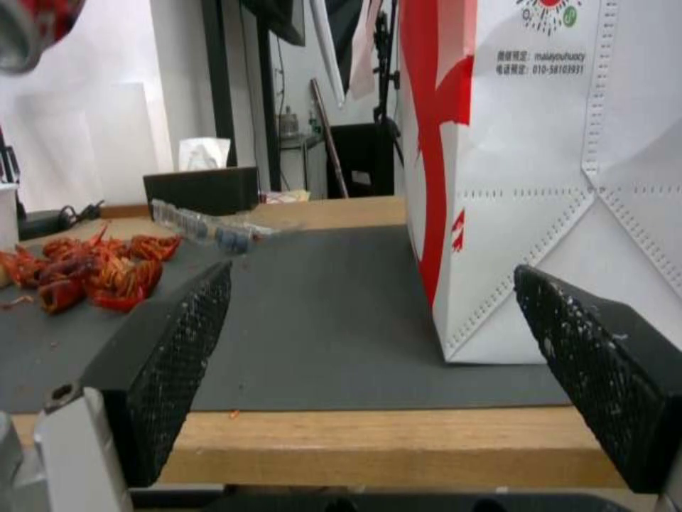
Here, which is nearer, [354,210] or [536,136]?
[536,136]

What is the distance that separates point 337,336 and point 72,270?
0.368 metres

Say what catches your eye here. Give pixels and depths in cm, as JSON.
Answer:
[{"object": "bag", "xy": [540, 177], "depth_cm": 21.9}]

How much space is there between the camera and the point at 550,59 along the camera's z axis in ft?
0.677

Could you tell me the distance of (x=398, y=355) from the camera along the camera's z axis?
0.270 m

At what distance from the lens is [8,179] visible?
733mm

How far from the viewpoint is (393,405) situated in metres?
0.223

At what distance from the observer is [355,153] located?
2756 millimetres

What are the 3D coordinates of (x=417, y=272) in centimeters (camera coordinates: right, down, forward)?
(9.0, 1.6, 41.5)

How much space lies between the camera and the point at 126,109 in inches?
31.24

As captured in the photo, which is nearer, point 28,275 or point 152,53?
point 28,275

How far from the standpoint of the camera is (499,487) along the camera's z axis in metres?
0.188

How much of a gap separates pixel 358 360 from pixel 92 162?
923mm

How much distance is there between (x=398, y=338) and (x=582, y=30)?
0.201 meters

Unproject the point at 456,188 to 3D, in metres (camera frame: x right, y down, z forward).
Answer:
(0.074, -0.033, 0.225)

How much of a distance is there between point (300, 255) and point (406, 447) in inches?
13.25

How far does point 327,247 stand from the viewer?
529 mm

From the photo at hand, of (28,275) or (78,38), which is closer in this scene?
(28,275)
